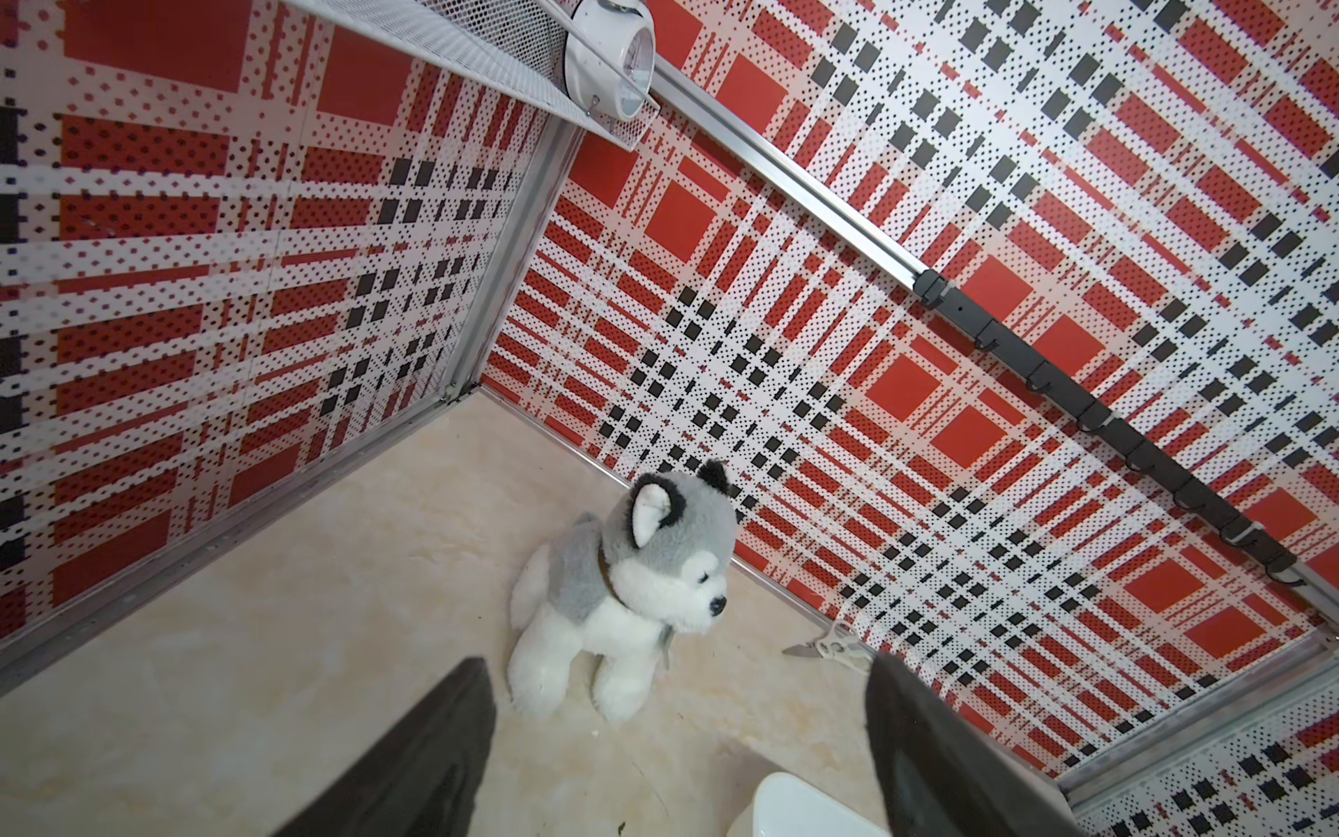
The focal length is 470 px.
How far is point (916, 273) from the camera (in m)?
0.55
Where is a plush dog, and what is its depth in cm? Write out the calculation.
Pixel: (625, 585)
Edges: (519, 708), (725, 472)
Size in the image = √((725 - 519)² + (708 - 472)²) = 313 px
True size ≈ 24.9 cm
Depth = focal length × true size / size in the image = 470 × 24.9 / 313 = 37.4 cm
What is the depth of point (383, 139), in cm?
34.6
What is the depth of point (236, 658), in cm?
31.9
